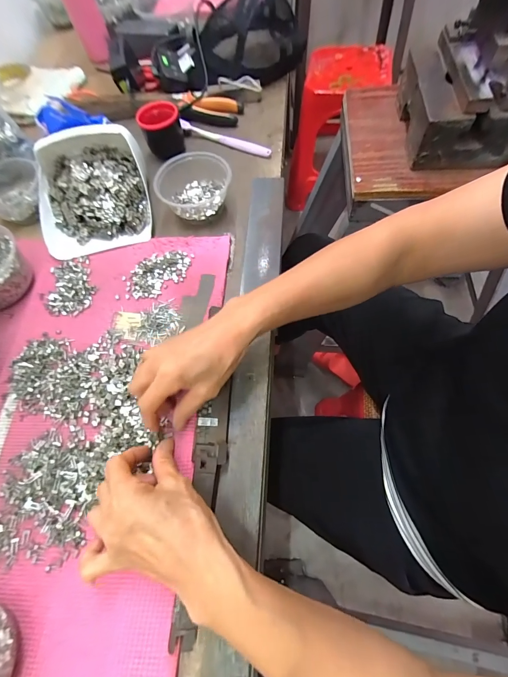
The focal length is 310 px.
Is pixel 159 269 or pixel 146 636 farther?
pixel 159 269

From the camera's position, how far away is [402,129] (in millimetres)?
561

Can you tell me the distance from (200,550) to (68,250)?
424 millimetres

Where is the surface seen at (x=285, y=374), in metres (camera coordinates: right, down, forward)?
(0.109, 0.122, 1.068)

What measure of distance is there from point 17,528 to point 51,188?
1.424 ft

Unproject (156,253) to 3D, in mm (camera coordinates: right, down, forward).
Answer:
(-134, -118, 431)

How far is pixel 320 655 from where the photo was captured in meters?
0.21

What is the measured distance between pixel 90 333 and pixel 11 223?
258 mm

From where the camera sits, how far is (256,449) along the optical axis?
324 millimetres

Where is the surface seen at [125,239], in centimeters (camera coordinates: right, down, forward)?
(-18.5, -14.3, 44.8)

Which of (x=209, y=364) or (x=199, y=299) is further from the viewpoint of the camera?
(x=199, y=299)

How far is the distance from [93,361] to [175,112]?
41.0 cm

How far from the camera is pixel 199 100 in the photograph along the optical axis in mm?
568

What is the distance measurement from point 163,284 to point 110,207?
14.8cm

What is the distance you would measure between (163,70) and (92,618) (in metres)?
0.79

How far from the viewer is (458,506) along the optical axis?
287 millimetres

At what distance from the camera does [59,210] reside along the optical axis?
1.483 ft

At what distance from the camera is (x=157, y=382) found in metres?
0.28

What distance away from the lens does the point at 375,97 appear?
62.2 centimetres

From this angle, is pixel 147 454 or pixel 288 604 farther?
pixel 147 454

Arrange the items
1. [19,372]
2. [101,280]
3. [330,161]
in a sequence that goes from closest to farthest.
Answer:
[19,372], [101,280], [330,161]

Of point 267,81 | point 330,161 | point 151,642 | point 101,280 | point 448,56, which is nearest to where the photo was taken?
point 151,642

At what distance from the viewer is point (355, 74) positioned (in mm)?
1092
